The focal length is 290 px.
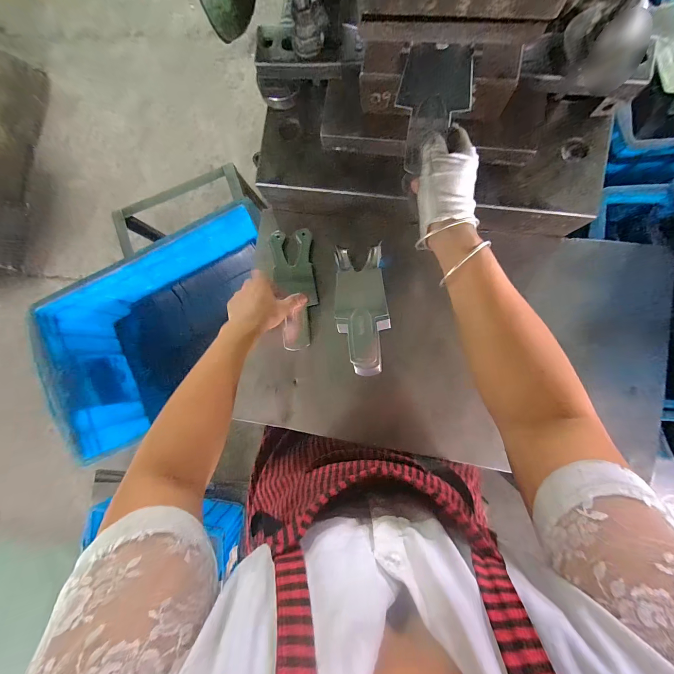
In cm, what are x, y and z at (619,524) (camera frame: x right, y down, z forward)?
(17.3, 11.5, 17.9)

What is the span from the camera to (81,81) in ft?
4.041

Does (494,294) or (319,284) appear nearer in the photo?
(494,294)

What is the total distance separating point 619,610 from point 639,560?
0.030 m

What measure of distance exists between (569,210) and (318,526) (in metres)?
0.458

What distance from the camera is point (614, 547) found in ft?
0.566

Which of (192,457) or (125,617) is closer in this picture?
(125,617)

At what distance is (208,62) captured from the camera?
138.7cm

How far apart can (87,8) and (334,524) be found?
7.794 feet

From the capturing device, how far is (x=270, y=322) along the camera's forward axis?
395 millimetres

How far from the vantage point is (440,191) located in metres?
0.271

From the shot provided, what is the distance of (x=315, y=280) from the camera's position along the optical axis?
0.471m

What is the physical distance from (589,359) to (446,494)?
11.20 inches

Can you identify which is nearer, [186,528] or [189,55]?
[186,528]

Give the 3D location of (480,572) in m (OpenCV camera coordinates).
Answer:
(0.097, 0.160, 0.198)

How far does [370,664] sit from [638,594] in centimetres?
14.6

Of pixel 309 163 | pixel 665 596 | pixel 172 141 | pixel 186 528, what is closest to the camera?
pixel 665 596

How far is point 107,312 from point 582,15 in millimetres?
856

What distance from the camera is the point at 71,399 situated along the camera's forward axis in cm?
53.6

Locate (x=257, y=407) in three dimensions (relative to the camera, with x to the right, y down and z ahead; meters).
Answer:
(-0.126, 0.112, 0.463)

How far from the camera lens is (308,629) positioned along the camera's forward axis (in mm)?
169

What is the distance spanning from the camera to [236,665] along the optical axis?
0.150 meters

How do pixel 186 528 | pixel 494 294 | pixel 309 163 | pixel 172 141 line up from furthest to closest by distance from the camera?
pixel 172 141, pixel 309 163, pixel 494 294, pixel 186 528
